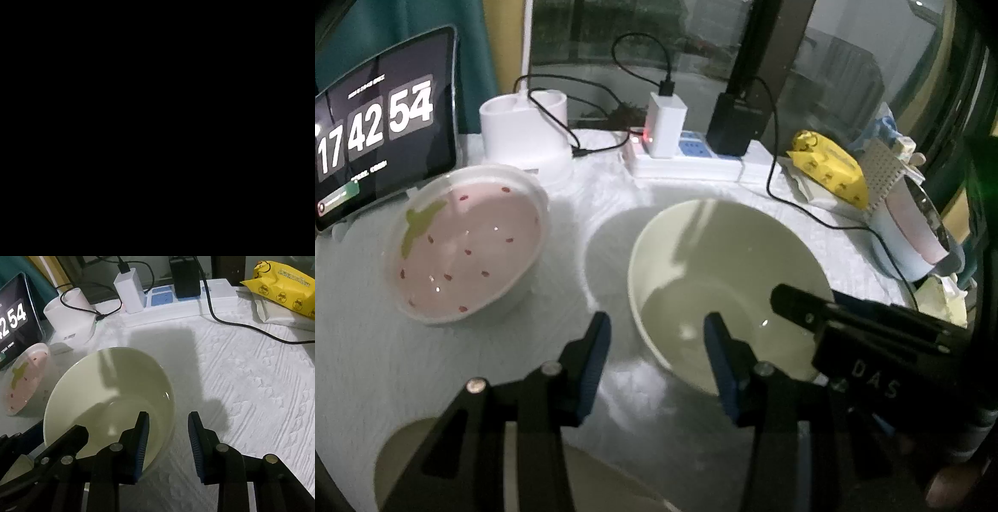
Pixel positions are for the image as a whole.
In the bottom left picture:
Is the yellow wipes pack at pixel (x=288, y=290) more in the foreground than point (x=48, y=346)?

yes

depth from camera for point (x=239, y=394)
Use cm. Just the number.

16.0

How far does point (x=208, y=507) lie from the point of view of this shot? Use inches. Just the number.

4.5

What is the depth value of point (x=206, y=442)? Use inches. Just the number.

3.4

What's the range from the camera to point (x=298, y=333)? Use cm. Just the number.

16.8

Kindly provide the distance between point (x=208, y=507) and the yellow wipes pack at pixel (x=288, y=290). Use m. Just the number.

0.278

